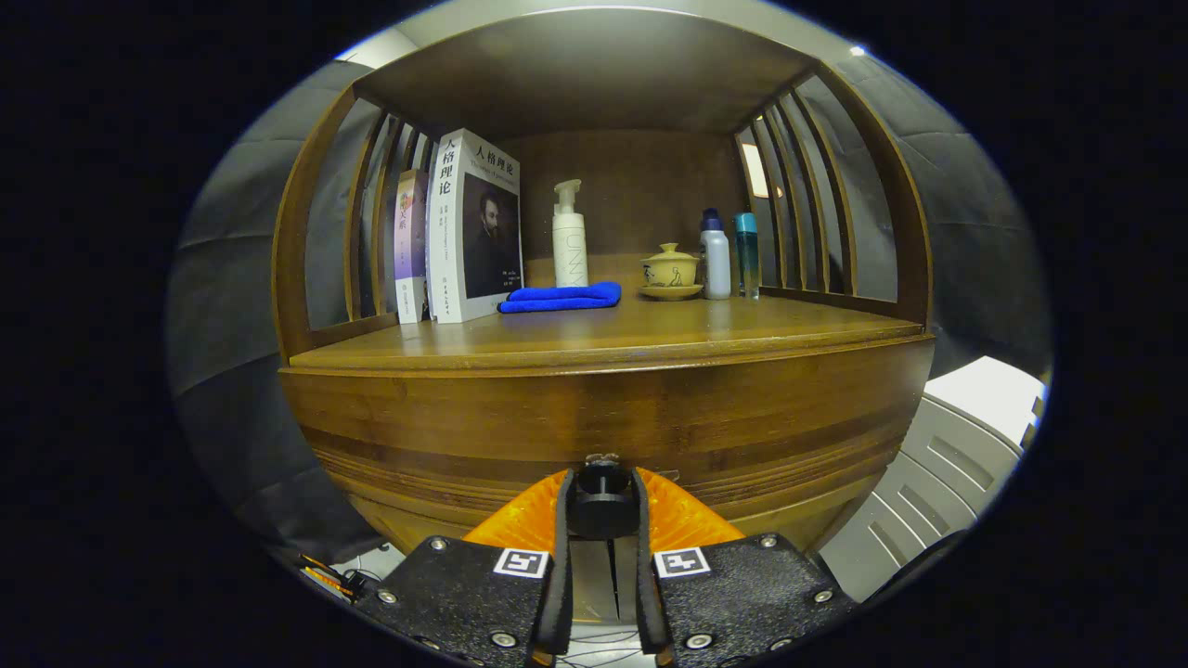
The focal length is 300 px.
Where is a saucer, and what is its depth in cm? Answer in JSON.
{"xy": [665, 293], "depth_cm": 36.5}
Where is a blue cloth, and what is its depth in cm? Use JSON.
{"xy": [600, 295], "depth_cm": 33.7}
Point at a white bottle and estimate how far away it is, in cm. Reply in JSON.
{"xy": [571, 272], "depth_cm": 37.5}
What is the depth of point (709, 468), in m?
0.16
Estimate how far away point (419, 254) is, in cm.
31.6
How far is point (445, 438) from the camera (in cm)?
15.4
